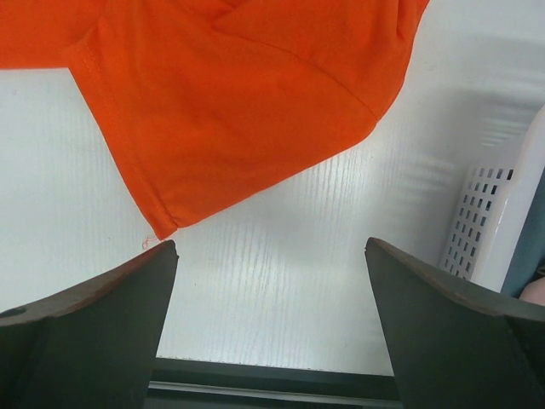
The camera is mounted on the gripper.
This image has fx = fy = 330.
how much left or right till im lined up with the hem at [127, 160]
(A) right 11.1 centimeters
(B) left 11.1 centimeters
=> B
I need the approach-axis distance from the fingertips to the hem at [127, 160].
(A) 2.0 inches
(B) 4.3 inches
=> B
